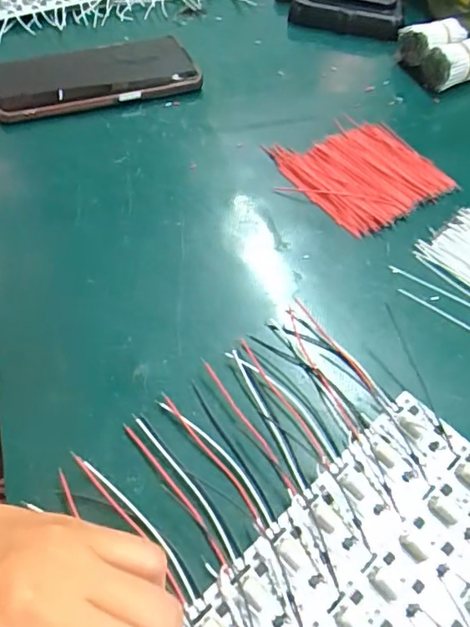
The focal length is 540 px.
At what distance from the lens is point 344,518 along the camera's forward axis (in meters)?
0.253

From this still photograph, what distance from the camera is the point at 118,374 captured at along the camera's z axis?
0.287m

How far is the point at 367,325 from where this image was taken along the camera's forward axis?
0.318 meters

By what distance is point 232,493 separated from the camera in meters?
0.258

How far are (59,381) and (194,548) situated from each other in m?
0.106

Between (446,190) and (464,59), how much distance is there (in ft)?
0.454

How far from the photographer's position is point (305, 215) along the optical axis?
0.366m

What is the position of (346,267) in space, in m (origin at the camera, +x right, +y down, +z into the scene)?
(0.070, -0.029, 0.341)

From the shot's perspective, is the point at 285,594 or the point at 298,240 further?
the point at 298,240

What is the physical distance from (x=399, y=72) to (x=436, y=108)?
0.176 ft

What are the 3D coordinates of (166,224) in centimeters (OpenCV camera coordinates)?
(-4.5, -5.9, 35.2)

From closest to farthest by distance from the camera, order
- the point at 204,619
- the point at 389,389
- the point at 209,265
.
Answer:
the point at 204,619 → the point at 389,389 → the point at 209,265

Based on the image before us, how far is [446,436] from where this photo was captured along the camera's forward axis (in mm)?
279

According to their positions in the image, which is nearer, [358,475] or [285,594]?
[285,594]

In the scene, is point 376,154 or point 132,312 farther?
point 376,154

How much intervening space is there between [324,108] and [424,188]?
0.118 meters

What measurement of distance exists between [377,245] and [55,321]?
0.206 meters

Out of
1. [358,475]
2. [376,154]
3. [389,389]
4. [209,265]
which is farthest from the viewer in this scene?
[376,154]

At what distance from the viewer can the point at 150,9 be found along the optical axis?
0.506 m

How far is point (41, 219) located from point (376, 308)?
22.0cm

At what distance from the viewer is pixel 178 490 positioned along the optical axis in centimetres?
25.7

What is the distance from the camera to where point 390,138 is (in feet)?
1.322

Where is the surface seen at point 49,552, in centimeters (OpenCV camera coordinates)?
(-6.1, 7.9, 18.0)
